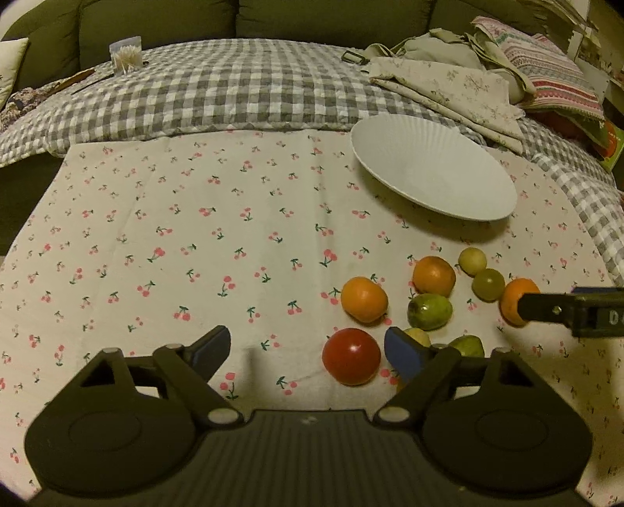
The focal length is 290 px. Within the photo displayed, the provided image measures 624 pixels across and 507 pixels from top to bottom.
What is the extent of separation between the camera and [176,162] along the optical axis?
0.320m

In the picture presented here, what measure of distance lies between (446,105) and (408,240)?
29.8 cm

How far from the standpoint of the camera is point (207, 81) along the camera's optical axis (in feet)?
1.139

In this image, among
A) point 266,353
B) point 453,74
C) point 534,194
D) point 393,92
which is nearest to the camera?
point 266,353

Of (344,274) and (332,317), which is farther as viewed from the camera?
(344,274)

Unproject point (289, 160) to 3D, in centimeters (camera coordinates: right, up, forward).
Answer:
(-2.1, 12.1, 32.8)

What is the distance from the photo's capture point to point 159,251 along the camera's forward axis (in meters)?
0.237

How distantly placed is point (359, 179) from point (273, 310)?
19.0cm

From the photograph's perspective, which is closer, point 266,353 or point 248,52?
point 266,353

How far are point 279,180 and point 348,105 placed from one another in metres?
0.174

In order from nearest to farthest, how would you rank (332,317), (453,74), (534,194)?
(332,317) < (534,194) < (453,74)

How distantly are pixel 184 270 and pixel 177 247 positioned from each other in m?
0.027

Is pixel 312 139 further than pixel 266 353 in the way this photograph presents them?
Yes

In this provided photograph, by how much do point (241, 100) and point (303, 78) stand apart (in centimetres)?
10.3

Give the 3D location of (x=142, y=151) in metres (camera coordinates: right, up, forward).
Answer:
(-0.228, 0.152, 0.332)

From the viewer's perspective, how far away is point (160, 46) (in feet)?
1.951

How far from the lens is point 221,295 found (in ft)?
0.708

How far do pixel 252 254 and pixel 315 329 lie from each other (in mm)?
84

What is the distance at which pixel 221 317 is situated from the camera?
0.670 feet

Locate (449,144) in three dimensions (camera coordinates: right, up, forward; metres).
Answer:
(0.197, 0.164, 0.348)

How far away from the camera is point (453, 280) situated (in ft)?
0.702

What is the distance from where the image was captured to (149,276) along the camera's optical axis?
0.723 feet

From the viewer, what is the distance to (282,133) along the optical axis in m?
0.365
